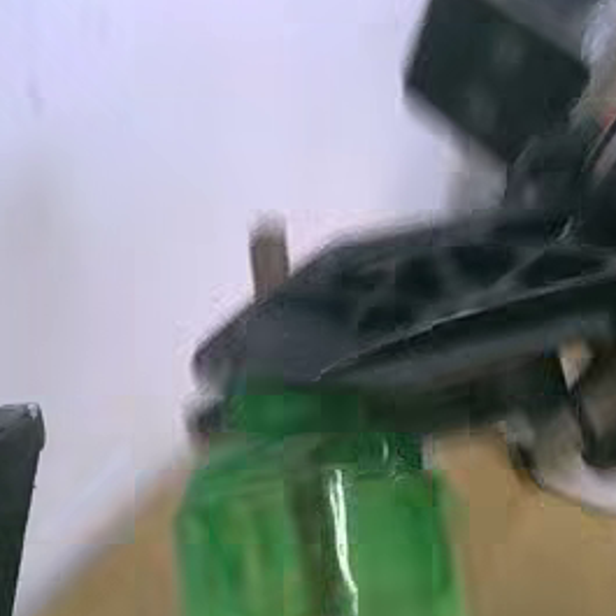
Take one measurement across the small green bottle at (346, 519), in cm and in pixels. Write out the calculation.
Real size ≈ 3.5 cm
Opposite edges: (177, 539), (442, 508)
Size in pixels = √((442 − 177)² + (539 − 508)²) = 267 px
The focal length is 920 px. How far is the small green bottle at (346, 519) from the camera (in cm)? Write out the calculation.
Depth = focal length × real size / size in pixels = 920 × 3.5 / 267 = 12.1 cm
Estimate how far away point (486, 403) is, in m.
0.146
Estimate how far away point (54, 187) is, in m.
0.258
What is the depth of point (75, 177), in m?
0.266
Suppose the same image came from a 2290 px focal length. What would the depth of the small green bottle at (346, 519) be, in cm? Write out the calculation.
Depth = focal length × real size / size in pixels = 2290 × 3.5 / 267 = 30.0 cm
